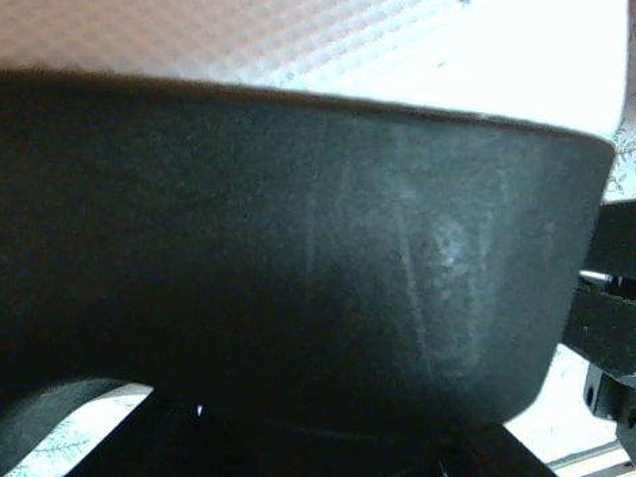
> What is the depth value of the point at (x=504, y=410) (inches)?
Roughly 2.5 in from the viewpoint.
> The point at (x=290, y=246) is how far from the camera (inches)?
2.1 in from the camera.
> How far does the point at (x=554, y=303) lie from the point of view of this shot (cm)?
Estimated at 6.3 cm.
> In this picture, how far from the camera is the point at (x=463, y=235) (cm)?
5.4 cm from the camera.
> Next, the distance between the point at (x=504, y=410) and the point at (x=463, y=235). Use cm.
approx 2.3 cm
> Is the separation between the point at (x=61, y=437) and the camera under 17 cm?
No.
